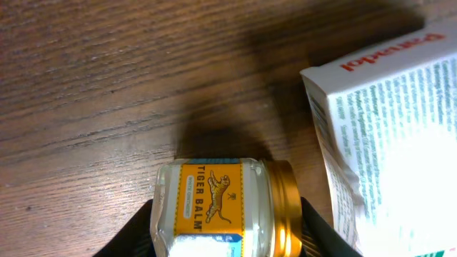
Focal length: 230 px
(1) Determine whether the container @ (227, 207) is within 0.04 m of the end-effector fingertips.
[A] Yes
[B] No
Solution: [A] Yes
